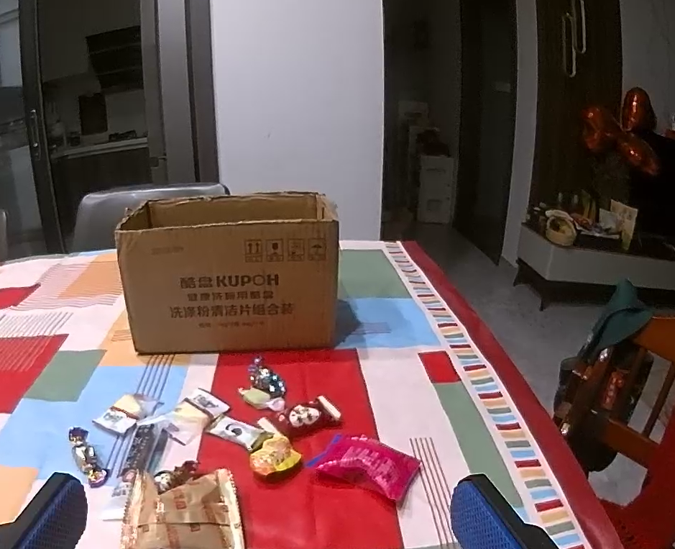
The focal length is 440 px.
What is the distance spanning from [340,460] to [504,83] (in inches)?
121.03

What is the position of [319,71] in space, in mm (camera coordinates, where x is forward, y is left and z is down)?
(1458, 40, -721)

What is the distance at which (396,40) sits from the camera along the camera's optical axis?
3593 millimetres

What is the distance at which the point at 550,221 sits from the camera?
2.258 meters

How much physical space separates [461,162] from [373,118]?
2212 millimetres

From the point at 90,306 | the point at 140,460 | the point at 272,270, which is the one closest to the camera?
the point at 140,460

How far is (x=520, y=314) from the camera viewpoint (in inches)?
89.88

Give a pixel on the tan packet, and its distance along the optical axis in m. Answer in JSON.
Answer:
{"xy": [184, 514], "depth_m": 0.245}

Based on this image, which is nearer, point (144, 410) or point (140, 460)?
point (140, 460)

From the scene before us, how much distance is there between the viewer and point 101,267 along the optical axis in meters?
0.746

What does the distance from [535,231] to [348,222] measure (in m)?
1.332

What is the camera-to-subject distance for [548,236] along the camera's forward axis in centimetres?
224.8

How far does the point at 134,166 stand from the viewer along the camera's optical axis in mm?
3284

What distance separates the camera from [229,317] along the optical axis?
470 millimetres

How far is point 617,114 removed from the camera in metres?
2.296

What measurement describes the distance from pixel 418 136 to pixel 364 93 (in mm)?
2328

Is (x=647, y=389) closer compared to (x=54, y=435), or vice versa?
(x=54, y=435)

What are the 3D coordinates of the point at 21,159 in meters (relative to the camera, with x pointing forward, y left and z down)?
(1.489, 1.292, -0.549)
